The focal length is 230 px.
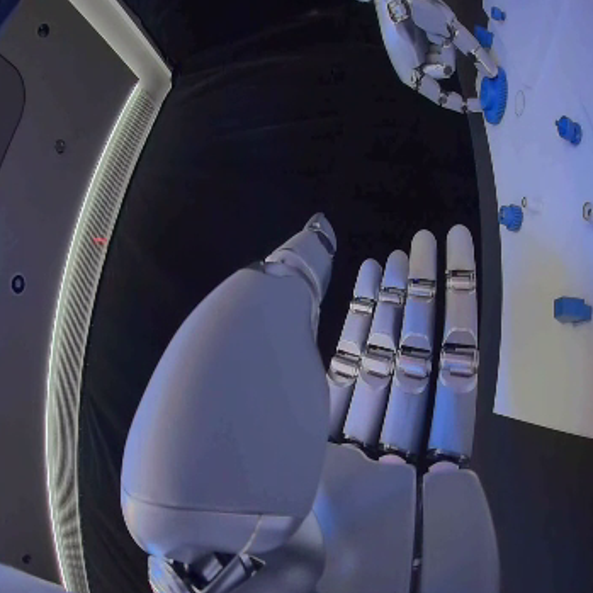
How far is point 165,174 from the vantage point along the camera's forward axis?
40.14 inches

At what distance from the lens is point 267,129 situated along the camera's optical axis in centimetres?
89.9

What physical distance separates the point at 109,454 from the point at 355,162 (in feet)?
4.53

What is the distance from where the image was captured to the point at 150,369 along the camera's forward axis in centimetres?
77.2

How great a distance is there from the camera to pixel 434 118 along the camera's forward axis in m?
0.70

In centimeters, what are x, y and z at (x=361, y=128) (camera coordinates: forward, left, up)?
(77.7, -24.2, 50.8)

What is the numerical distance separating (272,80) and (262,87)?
2.33 inches

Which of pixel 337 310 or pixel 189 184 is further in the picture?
pixel 189 184

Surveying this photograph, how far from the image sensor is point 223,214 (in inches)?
33.34

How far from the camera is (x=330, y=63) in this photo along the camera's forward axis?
3.039 ft

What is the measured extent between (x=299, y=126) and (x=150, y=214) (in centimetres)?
76.4

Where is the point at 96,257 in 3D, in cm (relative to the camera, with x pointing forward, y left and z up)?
(97.8, 108.2, 18.1)

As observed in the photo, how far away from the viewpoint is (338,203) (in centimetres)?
72.7

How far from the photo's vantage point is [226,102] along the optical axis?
1032mm

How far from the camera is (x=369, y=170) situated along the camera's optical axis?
72.3cm

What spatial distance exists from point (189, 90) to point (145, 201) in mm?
694

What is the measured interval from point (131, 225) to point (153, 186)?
0.20 metres

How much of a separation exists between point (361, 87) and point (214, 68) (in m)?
0.97

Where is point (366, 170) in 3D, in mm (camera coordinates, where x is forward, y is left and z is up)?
(727, -234, 340)

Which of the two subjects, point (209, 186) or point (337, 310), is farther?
point (209, 186)

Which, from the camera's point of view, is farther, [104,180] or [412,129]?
[104,180]
